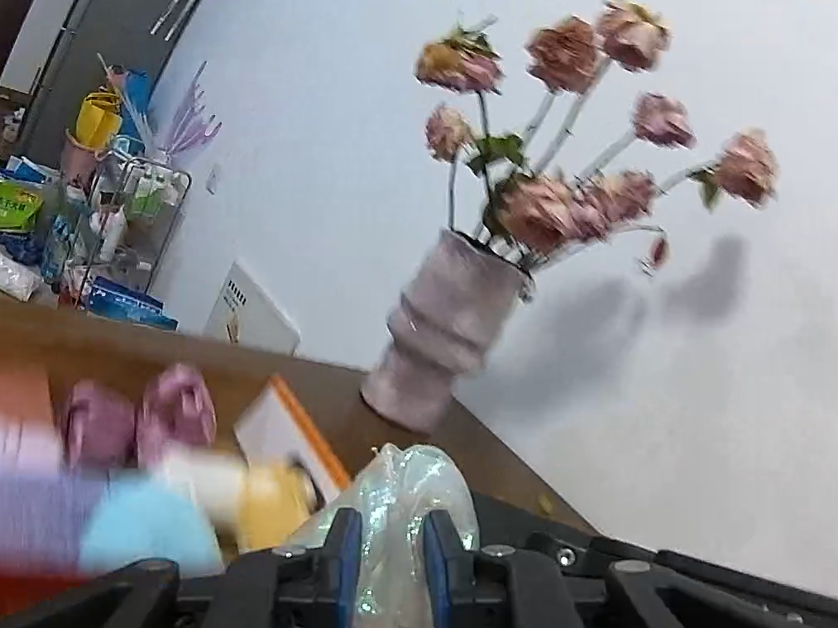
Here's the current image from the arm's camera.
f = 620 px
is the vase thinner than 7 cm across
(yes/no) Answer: No.
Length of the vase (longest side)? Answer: 23.3 cm.
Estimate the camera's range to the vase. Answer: 70.3 cm.
